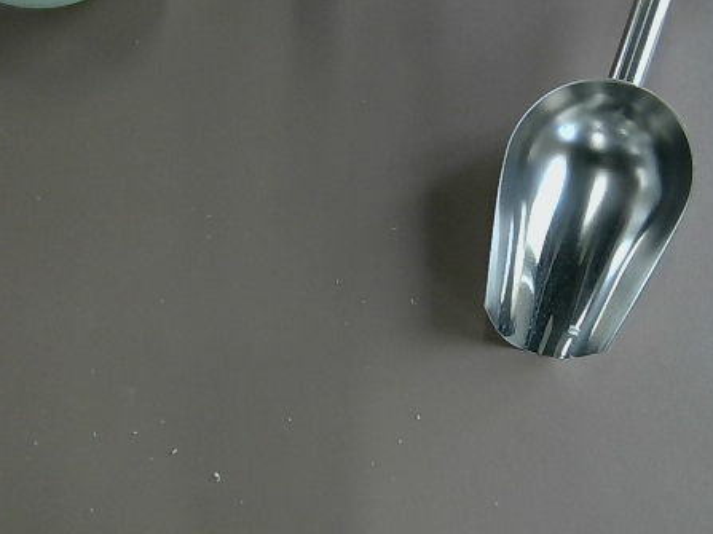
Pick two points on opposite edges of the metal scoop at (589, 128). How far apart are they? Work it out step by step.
Physical span ≈ 8.6 cm
Edge pixels: (526, 112), (692, 154)
Span in pixels = √((692 - 526)² + (154 - 112)²) = 171 px
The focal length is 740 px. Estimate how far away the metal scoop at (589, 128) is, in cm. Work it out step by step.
Depth = focal length · physical span / span in pixels = 740 · 8.6 / 171 = 37.2 cm
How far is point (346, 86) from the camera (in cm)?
43.0
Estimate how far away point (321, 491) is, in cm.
39.6
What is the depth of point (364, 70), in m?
0.431
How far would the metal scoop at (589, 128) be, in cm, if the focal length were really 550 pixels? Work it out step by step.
Depth = focal length · physical span / span in pixels = 550 · 8.6 / 171 = 27.7 cm
